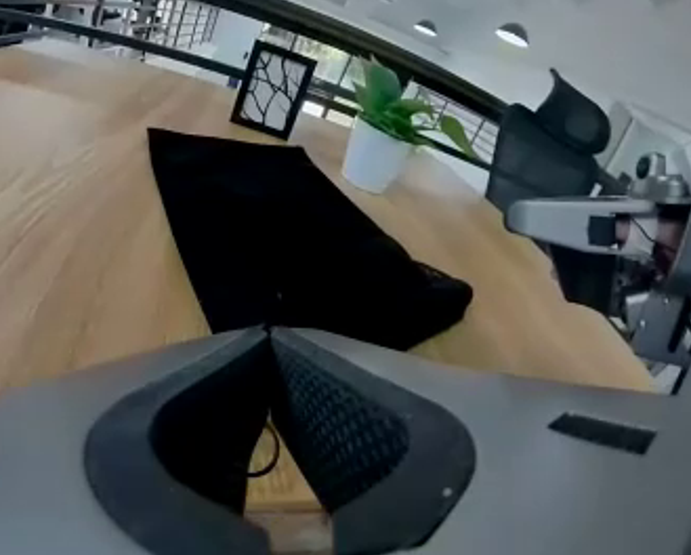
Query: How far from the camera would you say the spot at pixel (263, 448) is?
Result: 163 millimeters
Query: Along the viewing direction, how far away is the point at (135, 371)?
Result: 73 millimeters
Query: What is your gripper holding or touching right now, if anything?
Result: The gripper's tips are closed together right at the edge of the black fabric, but it isn't clear whether they are gripping it.
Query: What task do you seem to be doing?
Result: Probably folding or handling fabric
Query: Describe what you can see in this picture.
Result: A piece of black fabric lies on a wooden table in front of a grey gripper, with a potted plant, a black-framed picture, an office chair and part of another robotic device beyond it.
